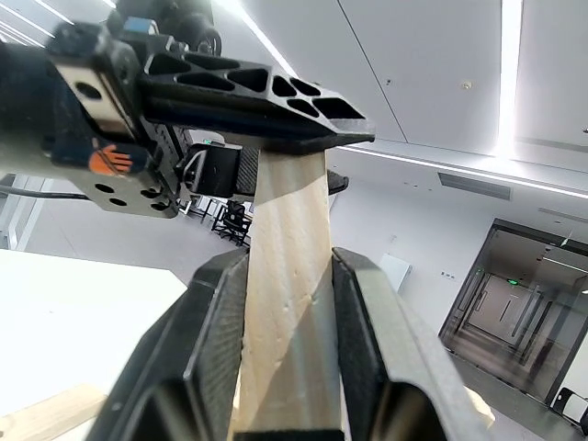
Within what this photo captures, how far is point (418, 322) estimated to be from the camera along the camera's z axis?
6.3cm

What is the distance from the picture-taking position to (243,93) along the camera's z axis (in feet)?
0.32

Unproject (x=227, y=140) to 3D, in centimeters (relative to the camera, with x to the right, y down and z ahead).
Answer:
(-2.7, -3.9, 11.4)

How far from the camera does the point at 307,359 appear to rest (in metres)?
0.08

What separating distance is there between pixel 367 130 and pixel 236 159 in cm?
8.8

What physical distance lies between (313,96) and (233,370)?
0.334ft

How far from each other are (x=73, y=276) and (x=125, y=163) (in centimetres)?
58.5

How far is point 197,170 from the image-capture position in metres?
0.16

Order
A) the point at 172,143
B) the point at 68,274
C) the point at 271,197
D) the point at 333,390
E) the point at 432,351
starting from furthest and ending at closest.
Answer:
the point at 68,274, the point at 172,143, the point at 271,197, the point at 333,390, the point at 432,351

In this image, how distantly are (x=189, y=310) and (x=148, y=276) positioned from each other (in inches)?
28.96

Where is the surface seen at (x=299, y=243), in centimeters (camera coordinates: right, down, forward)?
(0.2, 0.3, 9.7)

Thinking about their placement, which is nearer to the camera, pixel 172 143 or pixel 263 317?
pixel 263 317

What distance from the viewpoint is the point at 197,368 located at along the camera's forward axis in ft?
0.18

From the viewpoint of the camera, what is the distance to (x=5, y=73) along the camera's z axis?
0.11 meters

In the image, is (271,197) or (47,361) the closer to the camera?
(271,197)

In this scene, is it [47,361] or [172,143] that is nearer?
[172,143]

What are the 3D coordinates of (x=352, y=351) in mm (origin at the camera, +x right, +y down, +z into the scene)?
(15, 28, 68)

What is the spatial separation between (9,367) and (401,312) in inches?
17.38

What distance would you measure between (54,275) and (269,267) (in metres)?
0.62

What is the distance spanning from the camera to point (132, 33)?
10.8 centimetres

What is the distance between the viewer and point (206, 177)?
6.58 inches

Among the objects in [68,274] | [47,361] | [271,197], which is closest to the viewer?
[271,197]

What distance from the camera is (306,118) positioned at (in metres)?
0.10
